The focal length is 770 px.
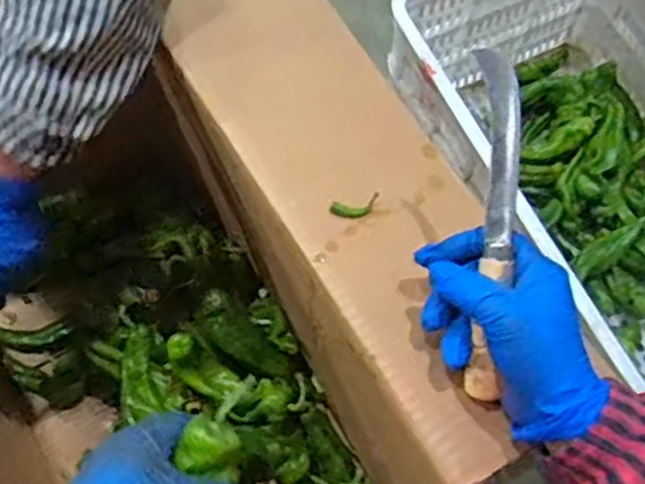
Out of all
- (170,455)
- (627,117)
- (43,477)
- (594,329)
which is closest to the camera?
(170,455)

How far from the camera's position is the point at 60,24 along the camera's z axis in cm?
49.3

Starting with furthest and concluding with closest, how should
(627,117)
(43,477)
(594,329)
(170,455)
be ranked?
(627,117) > (594,329) > (43,477) > (170,455)

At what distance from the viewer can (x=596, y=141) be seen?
113.8cm

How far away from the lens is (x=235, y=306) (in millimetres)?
760

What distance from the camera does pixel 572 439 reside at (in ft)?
1.400

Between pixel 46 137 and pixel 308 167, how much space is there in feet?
0.592

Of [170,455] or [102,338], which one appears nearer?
[170,455]

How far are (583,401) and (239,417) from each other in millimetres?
402

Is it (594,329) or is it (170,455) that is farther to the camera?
(594,329)

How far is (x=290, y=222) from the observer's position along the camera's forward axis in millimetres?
510

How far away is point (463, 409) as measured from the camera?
473 mm

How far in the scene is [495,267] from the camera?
1.481ft

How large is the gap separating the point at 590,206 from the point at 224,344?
0.647m

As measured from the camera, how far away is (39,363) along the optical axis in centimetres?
82.2

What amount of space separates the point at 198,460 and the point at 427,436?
146 millimetres

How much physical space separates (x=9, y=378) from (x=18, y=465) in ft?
0.439

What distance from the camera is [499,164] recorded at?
0.455 metres

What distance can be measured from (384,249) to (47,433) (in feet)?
1.602

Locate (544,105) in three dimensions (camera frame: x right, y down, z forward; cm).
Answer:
(34.1, -21.2, 122.0)

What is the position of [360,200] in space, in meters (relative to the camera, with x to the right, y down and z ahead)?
(0.025, -0.028, 0.532)

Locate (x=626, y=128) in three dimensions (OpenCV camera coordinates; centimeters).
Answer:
(45.8, -17.1, 119.9)
